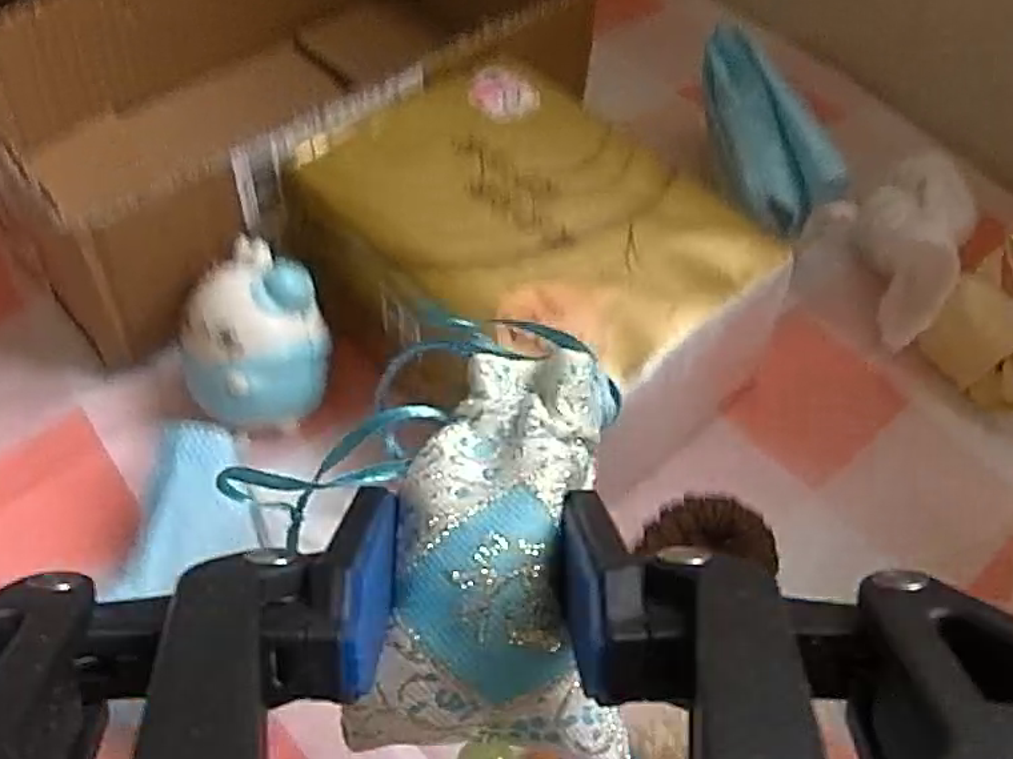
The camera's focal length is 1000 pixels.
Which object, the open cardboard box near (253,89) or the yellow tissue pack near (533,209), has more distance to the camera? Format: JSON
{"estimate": "open cardboard box"}
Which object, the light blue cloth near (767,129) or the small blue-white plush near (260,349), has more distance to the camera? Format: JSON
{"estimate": "light blue cloth"}
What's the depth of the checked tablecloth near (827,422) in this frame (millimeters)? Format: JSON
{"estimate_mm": 312}
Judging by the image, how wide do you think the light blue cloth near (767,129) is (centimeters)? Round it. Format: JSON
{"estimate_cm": 4}
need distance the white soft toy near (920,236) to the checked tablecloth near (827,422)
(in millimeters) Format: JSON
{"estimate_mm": 71}
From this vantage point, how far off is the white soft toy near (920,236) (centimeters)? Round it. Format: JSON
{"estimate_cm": 31}
